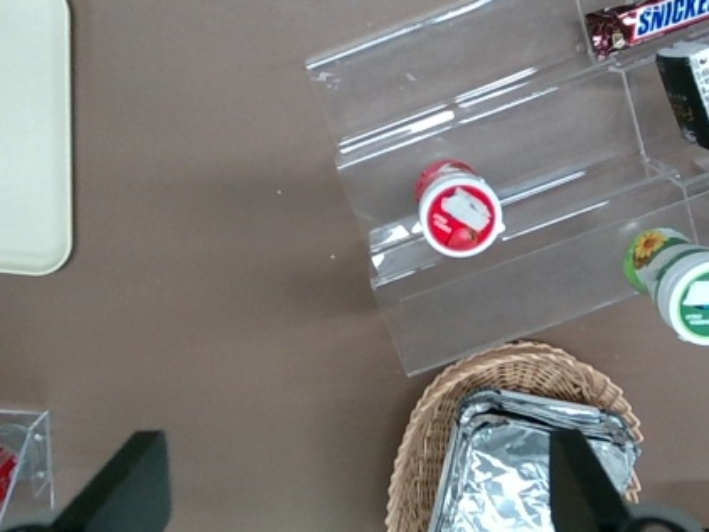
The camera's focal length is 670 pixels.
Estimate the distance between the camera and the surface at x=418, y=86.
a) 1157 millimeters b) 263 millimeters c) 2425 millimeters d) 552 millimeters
d

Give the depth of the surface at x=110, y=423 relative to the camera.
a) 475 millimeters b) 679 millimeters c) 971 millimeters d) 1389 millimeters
b

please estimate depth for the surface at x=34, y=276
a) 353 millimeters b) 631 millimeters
b

